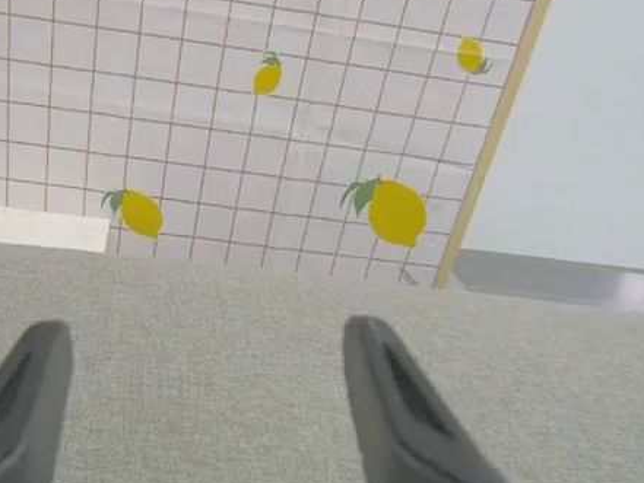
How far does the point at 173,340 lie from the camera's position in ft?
1.135

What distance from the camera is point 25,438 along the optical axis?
0.082 metres

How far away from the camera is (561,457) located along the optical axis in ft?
1.087

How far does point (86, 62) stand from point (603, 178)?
826 millimetres

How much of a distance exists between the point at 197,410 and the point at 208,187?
2.181 feet

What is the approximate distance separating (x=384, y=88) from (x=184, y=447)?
712mm

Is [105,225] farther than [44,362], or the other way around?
[105,225]

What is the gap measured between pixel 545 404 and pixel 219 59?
62.4 centimetres

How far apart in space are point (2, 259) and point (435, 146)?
0.679 meters

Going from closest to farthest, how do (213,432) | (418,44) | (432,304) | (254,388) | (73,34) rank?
(213,432) < (254,388) < (432,304) < (73,34) < (418,44)

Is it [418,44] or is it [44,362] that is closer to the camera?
[44,362]

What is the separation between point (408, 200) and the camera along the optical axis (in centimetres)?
100.2

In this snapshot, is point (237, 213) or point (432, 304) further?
point (237, 213)

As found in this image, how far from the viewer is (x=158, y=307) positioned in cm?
37.4

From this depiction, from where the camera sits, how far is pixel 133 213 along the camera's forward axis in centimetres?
93.7

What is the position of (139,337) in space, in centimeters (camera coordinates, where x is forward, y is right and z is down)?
(34.2, -8.9, 4.7)

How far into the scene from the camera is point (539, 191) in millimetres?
1229

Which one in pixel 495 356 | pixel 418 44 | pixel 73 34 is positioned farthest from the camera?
pixel 418 44

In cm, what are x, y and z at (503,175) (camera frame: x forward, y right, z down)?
(120.0, 27.4, -10.0)

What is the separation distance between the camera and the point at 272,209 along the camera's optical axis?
38.26 inches

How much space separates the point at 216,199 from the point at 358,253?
8.45 inches

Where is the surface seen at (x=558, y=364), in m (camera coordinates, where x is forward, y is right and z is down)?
(0.410, 0.124, 0.066)

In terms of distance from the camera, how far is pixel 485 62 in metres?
0.935
